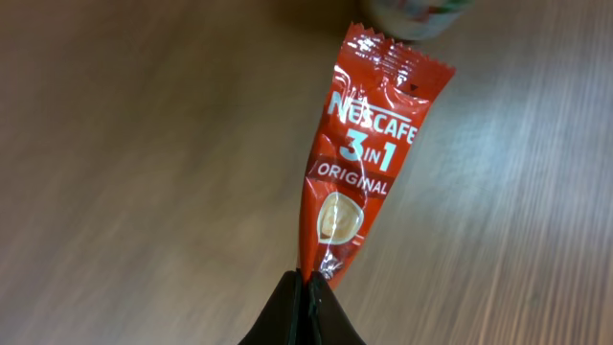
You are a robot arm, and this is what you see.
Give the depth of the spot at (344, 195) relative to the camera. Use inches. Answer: 3.5
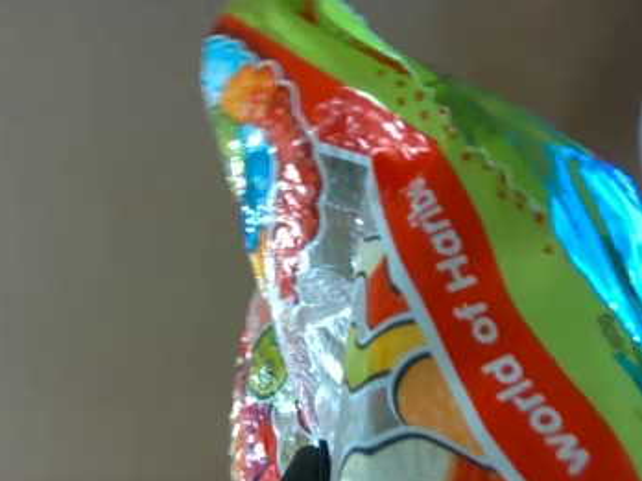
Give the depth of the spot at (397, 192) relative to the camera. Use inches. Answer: 2.9
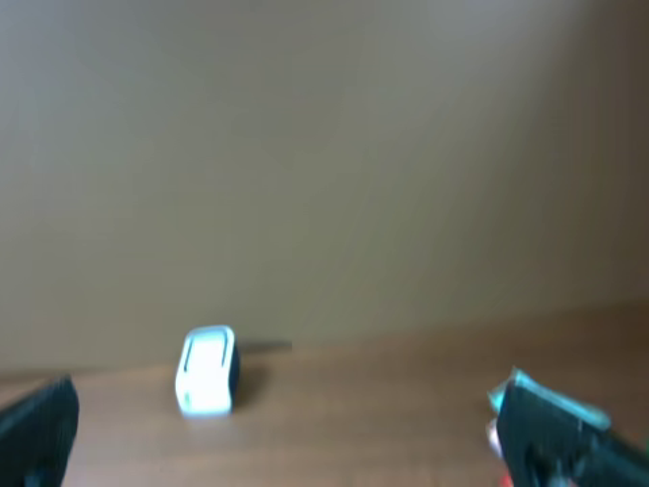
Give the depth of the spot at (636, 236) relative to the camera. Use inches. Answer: 30.0
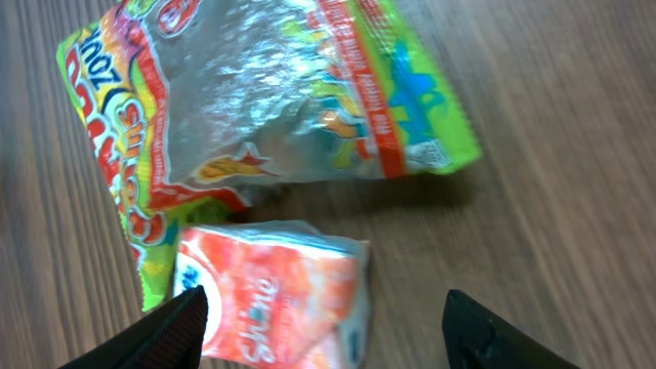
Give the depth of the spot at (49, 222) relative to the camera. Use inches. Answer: 7.6
